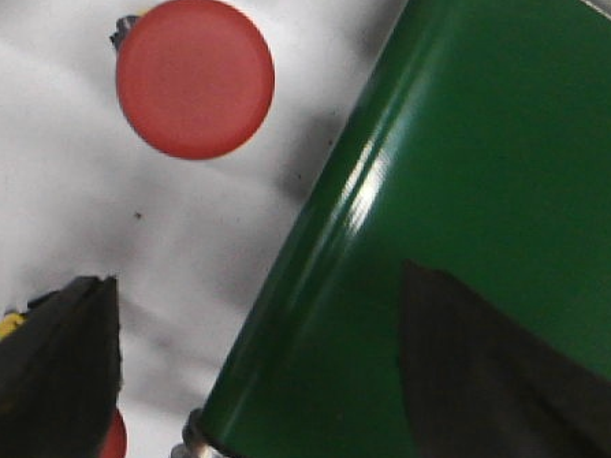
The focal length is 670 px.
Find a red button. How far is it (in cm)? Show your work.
Position in the image: (194, 62)
Edges: (138, 21), (251, 134)
Span in the image = sqrt((251 - 138)^2 + (134 - 21)^2) = 160 px
Physical span ≈ 3.8 cm
Depth = focal length * physical span / span in the image = 670 * 3.8 / 160 = 15.9 cm
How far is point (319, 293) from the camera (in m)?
0.18
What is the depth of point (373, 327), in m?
0.18
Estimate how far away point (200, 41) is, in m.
0.16
